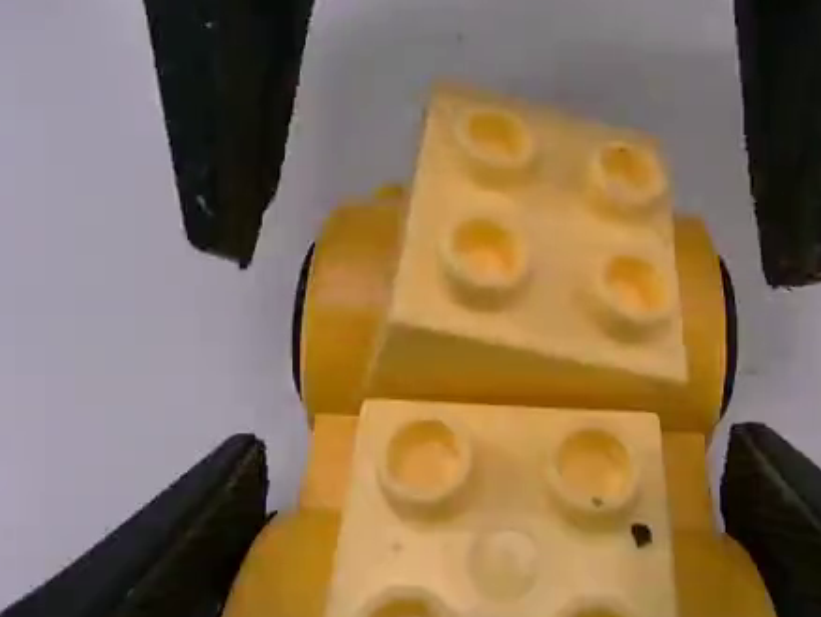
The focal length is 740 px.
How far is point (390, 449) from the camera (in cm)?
7.4
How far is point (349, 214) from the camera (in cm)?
10.2
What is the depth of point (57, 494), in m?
0.111
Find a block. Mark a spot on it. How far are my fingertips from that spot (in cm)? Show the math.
Where the fingertips would meet: at (502, 473), depth: about 9.5 cm
Block: at (501, 524), depth: about 7.0 cm
Forward = object depth - fingertip depth = 7.0 - 9.5 = -2.5 cm
Right of the fingertips: about 0.0 cm
Down from the fingertips: about -0.4 cm
Total distance = sqrt(forward^2 + right^2 + down^2) = sqrt((-2.5)^2 + 0.0^2 + (-0.4)^2) = 2.5 cm
